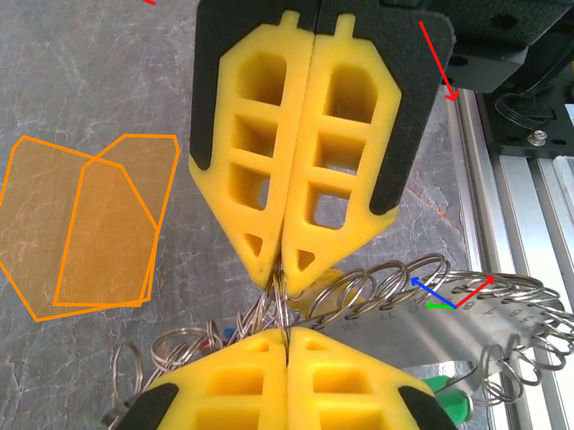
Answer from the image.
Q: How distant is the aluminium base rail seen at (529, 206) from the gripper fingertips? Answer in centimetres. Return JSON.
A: {"estimate_cm": 25.8}
